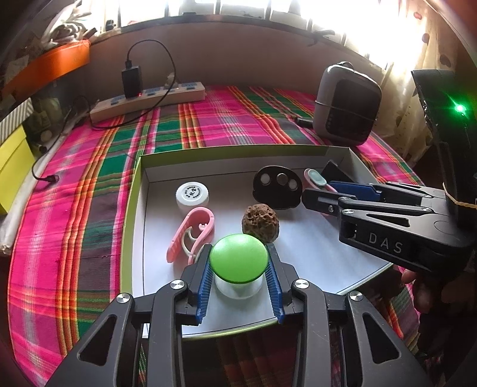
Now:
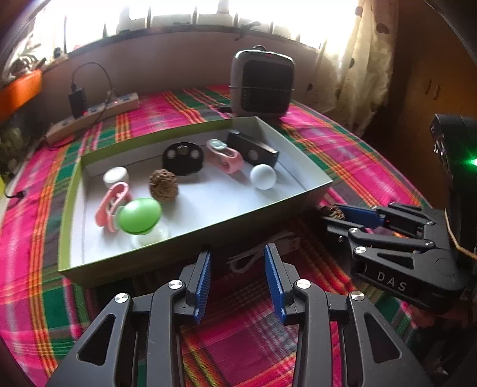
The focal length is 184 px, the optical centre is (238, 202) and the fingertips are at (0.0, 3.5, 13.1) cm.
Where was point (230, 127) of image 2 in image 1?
[322, 155]
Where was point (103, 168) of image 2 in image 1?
[168, 175]
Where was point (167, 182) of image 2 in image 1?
[272, 226]
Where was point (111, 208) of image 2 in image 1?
[191, 243]
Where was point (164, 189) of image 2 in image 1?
[266, 233]
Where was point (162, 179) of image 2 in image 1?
[267, 222]
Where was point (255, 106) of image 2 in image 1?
[339, 130]
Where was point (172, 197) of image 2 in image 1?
[272, 242]
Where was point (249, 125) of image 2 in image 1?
[340, 156]
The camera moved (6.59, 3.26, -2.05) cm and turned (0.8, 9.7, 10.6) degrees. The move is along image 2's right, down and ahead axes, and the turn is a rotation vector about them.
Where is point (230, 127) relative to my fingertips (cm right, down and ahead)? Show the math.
In image 1: (322, 155)
Lens distortion: too large to triangulate
Depth ≈ 23.3 cm
Right of the camera ≈ -1.1 cm
Down from the camera ≈ -10.2 cm
From the fingertips = (right, down, depth) − fingertips = (-1.1, -10.2, 23.3) − (0.0, 3.5, 13.1) = (-1.1, -13.7, 10.2) cm
Between the fingers? no
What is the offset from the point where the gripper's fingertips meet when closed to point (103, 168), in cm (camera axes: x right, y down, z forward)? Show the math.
In image 1: (168, 175)
Lens distortion: too large to triangulate
Depth ≈ 17.7 cm
Right of the camera ≈ -16.4 cm
Down from the camera ≈ -4.1 cm
From the fingertips = (right, down, depth) − fingertips = (-16.4, -4.1, 17.7) − (0.0, 3.5, 13.1) = (-16.4, -7.6, 4.6) cm
Between the fingers? no
